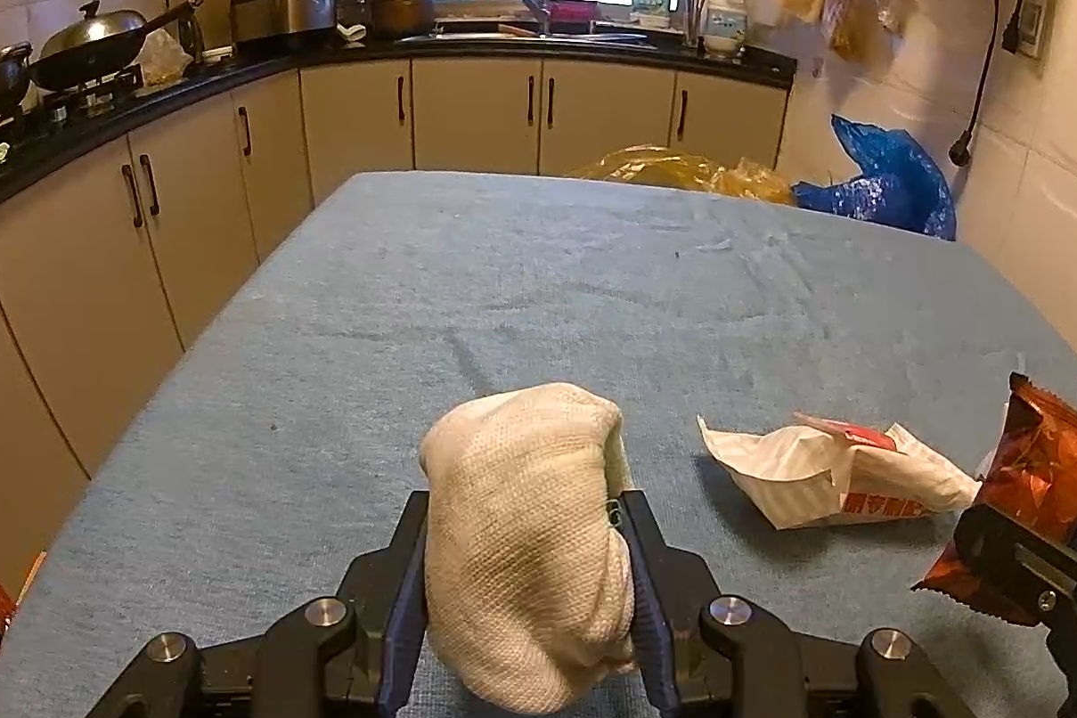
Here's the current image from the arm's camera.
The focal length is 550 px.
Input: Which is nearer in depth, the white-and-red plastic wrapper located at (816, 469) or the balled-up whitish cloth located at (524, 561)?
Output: Going with the balled-up whitish cloth.
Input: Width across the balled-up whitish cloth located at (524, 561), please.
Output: Approximately 4 centimeters.
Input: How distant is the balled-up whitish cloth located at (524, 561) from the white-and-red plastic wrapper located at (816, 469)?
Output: That's roughly 13 centimeters.
